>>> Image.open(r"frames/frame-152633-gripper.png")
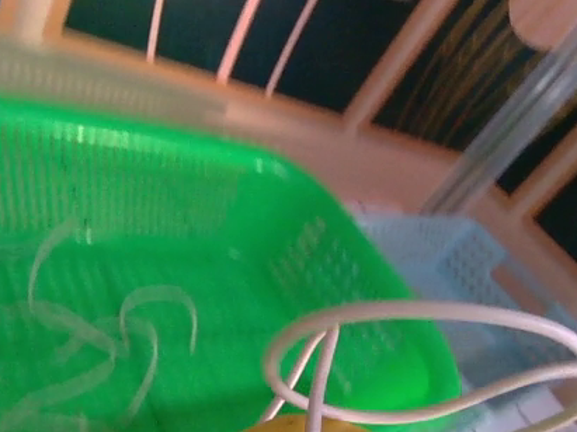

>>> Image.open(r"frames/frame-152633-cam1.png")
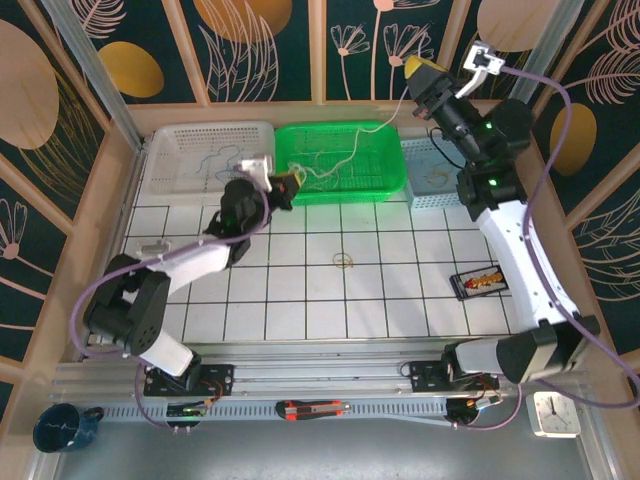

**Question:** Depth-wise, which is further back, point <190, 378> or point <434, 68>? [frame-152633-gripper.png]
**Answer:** point <434, 68>

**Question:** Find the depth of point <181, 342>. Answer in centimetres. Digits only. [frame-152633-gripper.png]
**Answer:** 38.7

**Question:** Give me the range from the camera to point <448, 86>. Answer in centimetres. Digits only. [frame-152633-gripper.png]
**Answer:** 66.5

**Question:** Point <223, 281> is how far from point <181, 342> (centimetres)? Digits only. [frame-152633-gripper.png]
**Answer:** 8.6

